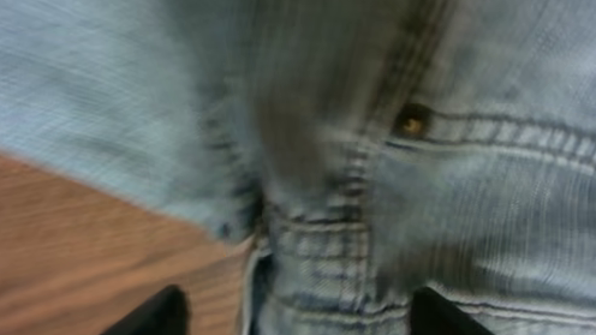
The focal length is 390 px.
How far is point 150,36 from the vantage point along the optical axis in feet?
0.365

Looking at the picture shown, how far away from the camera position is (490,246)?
0.132 meters

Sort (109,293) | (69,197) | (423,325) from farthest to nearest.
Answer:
(109,293), (69,197), (423,325)

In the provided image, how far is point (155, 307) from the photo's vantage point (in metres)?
0.077

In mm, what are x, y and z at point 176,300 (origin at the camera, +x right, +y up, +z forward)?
(-27, -29, 86)

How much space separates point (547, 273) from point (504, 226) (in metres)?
0.023

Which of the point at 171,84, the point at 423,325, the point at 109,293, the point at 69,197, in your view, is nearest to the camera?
the point at 423,325

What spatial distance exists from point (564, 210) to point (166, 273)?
0.153 metres

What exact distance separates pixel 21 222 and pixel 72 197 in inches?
1.14

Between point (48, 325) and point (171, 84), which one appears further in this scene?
point (48, 325)

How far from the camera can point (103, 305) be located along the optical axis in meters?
0.179

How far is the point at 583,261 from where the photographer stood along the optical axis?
13.1 centimetres

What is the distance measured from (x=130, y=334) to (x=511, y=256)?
0.396 feet

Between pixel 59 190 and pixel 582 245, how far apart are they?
19.0cm

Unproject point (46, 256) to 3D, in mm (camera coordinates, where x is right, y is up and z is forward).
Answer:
(-108, -38, 166)

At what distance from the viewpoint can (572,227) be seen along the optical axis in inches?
5.13

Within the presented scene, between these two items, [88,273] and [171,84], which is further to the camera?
[88,273]

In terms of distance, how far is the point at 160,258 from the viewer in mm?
164

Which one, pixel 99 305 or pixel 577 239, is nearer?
pixel 577 239

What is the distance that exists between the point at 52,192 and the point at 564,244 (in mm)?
187

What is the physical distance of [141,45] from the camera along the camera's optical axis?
0.112 m

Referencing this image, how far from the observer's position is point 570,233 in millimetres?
131

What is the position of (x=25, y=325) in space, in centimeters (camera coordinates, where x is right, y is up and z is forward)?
(-13.3, -7.8, 18.9)
